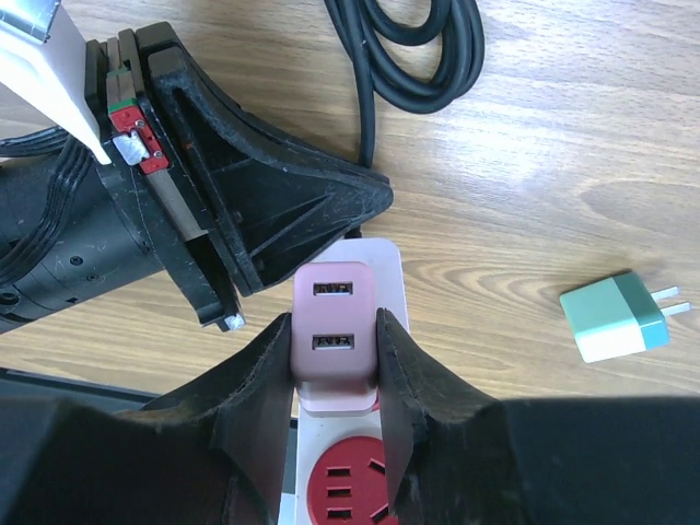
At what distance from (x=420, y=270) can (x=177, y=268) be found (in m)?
0.156

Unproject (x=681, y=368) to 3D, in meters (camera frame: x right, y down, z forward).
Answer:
(0.238, 0.074, 0.309)

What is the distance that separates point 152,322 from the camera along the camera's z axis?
0.311 metres

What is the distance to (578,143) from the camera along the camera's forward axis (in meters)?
0.213

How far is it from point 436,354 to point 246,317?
139mm

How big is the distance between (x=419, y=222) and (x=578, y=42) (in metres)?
0.112

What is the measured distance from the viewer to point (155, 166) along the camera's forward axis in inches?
4.89

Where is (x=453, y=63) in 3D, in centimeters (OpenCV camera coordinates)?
(4.4, -8.7, 18.5)

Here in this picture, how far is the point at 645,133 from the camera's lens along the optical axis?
208 mm

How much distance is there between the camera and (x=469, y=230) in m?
0.248

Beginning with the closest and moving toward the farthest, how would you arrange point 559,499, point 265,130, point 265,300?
point 559,499 → point 265,130 → point 265,300

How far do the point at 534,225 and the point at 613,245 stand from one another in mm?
49

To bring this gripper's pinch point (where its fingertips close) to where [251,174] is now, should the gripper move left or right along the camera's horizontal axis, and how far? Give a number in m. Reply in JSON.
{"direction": "left", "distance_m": 0.033}

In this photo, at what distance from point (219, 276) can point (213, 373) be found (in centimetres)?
8.3

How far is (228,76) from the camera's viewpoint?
20.3cm

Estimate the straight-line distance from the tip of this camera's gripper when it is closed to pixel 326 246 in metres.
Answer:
0.062

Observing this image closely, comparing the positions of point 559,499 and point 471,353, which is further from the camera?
point 471,353

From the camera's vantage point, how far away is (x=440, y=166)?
22.5 cm

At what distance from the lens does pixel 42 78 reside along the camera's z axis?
0.318 ft

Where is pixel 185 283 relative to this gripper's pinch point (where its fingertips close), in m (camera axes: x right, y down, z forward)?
(-0.055, -0.013, 0.006)

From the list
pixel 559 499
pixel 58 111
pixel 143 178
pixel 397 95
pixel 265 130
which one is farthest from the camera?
pixel 397 95

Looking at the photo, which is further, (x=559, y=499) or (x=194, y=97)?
(x=194, y=97)

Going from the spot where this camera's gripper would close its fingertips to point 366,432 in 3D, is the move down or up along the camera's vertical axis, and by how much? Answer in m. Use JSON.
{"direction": "down", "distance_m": 0.032}

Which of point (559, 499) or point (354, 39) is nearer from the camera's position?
point (559, 499)

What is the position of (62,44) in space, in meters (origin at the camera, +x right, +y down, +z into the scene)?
(-0.071, -0.054, 0.105)

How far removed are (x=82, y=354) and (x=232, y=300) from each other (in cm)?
23.9

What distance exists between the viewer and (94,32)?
0.635ft
